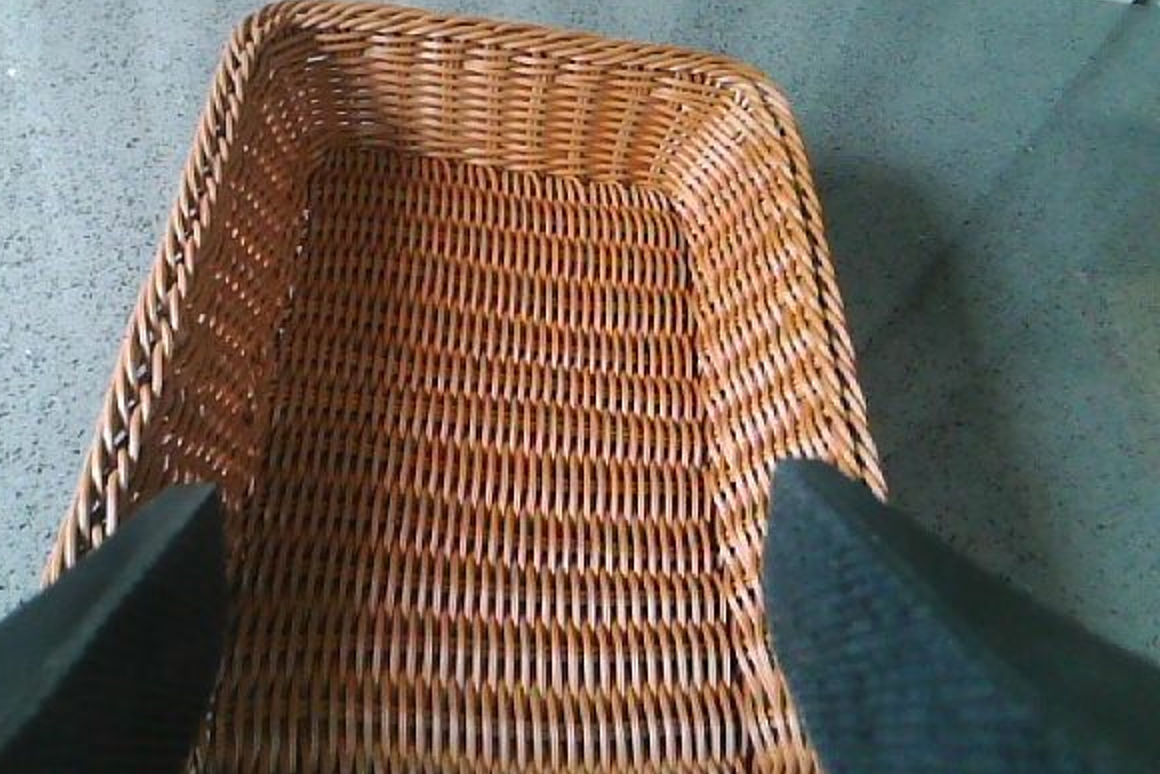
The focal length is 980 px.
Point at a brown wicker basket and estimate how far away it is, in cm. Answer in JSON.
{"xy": [487, 327], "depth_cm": 40.5}
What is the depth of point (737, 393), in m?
0.381
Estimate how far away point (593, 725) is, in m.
0.309
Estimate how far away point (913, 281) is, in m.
0.480
